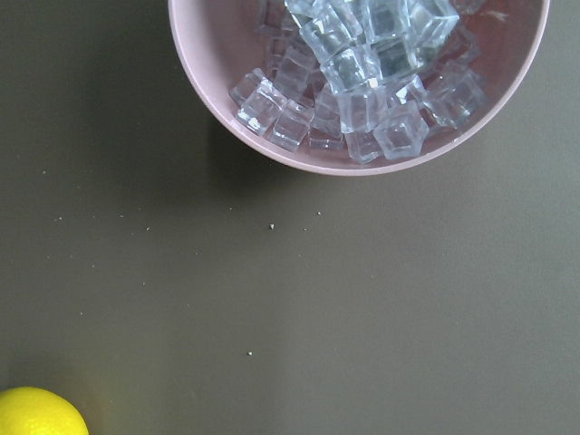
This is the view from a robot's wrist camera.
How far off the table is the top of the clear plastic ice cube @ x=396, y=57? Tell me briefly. Its top is 0.085 metres up.
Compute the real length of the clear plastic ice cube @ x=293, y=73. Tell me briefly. Probably 0.028 metres.
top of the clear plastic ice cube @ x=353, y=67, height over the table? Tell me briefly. It reaches 0.084 metres.
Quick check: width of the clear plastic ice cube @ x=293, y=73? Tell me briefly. Approximately 0.019 metres.
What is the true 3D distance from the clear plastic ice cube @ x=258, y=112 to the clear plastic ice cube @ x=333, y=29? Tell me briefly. They're about 0.063 metres apart.
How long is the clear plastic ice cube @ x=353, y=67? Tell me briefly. My estimate is 0.031 metres.
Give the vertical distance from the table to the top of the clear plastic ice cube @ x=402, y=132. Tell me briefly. Its top is 0.091 metres up.
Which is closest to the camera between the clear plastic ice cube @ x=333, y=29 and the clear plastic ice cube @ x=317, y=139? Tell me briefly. The clear plastic ice cube @ x=333, y=29, by the look of it.
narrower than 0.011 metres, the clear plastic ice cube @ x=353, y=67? no
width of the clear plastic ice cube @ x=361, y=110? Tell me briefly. 0.027 metres
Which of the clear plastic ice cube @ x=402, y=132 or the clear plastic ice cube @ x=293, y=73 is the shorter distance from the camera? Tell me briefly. It looks like the clear plastic ice cube @ x=402, y=132 is nearer.
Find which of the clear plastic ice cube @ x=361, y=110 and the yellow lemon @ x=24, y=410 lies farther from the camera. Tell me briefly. The yellow lemon is further away.
